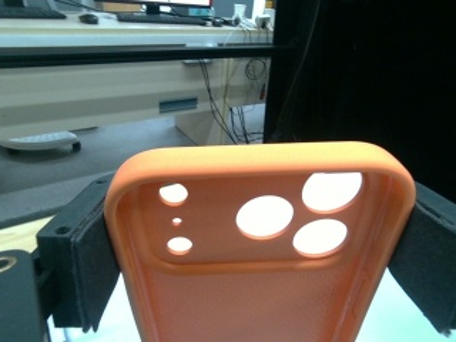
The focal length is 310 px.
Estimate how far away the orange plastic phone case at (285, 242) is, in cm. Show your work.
Physical size: about 7.4 cm
Edge pixels: (113, 242), (395, 242)
Size in pixels = 395 - 113 = 282 px
Distance from the camera = focal length * physical size / size in pixels = 310 * 7.4 / 282 = 8.1 cm
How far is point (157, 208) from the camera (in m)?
0.082
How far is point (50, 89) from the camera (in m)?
1.246
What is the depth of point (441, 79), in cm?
111.4
